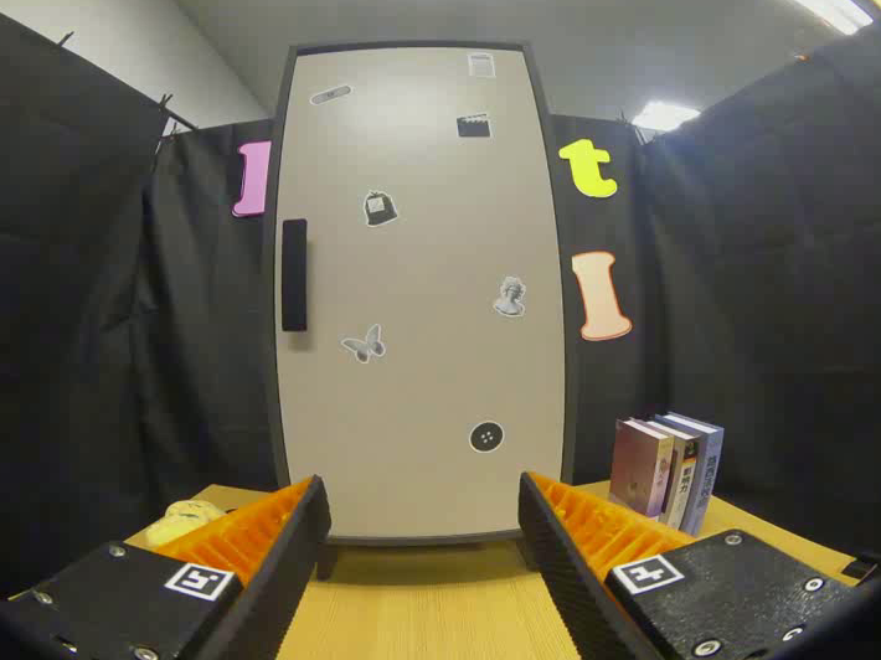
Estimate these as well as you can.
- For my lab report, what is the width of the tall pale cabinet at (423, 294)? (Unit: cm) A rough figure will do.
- Maybe 34 cm.
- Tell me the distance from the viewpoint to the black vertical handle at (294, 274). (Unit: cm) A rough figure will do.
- I'd estimate 45 cm.
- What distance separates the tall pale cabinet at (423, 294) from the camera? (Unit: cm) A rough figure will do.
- 46 cm, roughly.
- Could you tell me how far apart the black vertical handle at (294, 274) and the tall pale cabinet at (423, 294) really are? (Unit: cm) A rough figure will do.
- Close to 15 cm.
